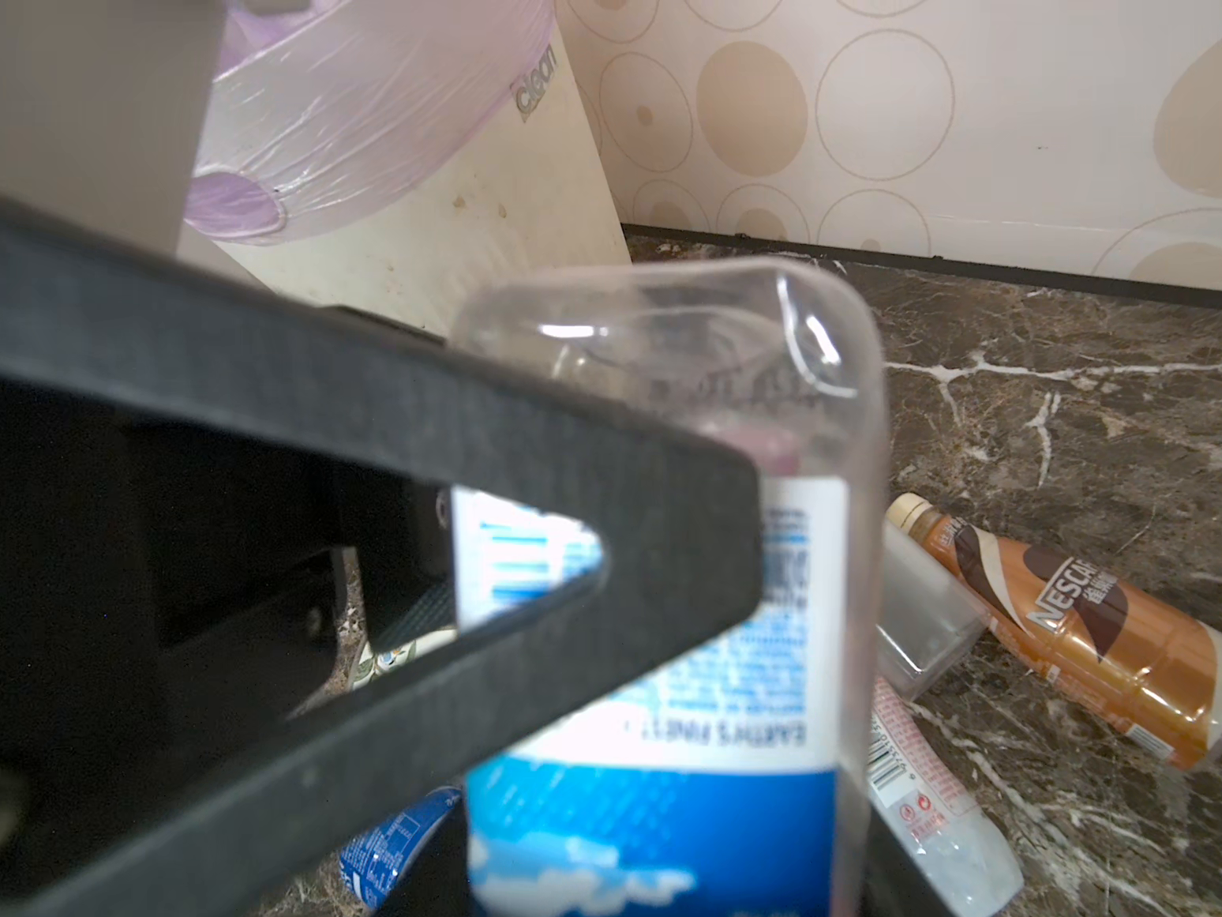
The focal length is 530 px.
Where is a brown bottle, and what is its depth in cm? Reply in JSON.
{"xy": [1176, 685], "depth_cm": 21.8}
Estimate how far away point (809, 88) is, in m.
0.425
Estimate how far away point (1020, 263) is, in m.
0.437
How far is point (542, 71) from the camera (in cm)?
29.0
